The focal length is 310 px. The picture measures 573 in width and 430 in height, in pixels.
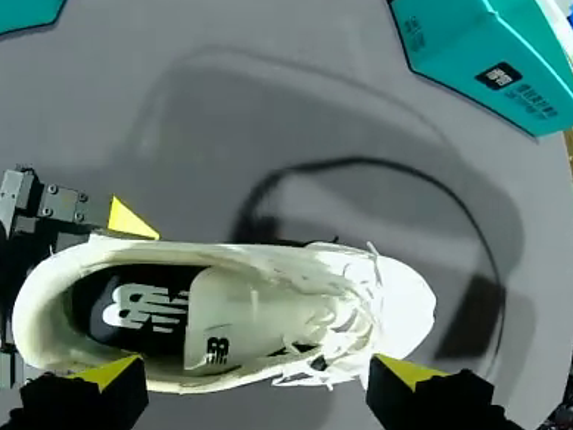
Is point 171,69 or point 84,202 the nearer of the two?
point 84,202

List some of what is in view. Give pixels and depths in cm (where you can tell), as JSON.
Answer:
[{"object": "dark insole", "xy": [133, 304], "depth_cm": 16.4}, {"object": "white laces", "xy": [327, 339]}]

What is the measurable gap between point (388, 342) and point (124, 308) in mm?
183

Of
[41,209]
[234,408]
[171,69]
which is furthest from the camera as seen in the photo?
[171,69]

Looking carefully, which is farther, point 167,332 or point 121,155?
point 121,155

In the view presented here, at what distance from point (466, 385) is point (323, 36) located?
0.34 m

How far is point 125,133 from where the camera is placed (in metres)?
0.22

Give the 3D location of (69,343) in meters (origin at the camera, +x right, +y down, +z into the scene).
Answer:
(-0.113, 0.065, 0.124)

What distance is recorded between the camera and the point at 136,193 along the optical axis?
0.21m

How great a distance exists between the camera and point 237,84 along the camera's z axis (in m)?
0.26

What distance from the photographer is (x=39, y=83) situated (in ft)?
0.64

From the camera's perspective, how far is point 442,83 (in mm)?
352

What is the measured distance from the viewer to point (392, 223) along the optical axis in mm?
289

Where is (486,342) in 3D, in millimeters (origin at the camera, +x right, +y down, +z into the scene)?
(272, 158, 328)

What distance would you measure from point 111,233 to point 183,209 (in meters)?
0.07

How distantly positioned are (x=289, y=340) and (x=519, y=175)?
475mm

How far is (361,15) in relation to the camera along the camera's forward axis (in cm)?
32.9

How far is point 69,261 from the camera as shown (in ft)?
0.35
